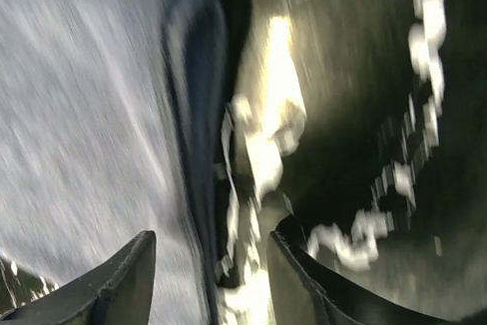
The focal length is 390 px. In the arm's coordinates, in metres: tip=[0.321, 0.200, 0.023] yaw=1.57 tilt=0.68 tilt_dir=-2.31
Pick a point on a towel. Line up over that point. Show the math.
Towel: at (57, 75)
Where the gripper would land: (229, 224)
Error right in the picture ≈ -0.077 m
Error up in the picture ≈ 0.056 m
Picture right, in the arm's axes = (cos(yaw), sin(yaw)) = (cos(1.57), sin(1.57)) = (0.001, 1.000)
Picture up, in the arm's axes = (-sin(yaw), cos(yaw)) = (-1.000, 0.001)
Move = error right * picture right + error up * picture up = -0.077 * (0.001, 1.000) + 0.056 * (-1.000, 0.001) = (-0.056, -0.077) m
Goal = tip + move = (0.321, 0.200) + (-0.056, -0.077) = (0.265, 0.123) m
Length of the move = sqrt((-0.056)^2 + (-0.077)^2) = 0.095 m
Lined up already (within 0.02 m)? 0.095 >= 0.02, so no
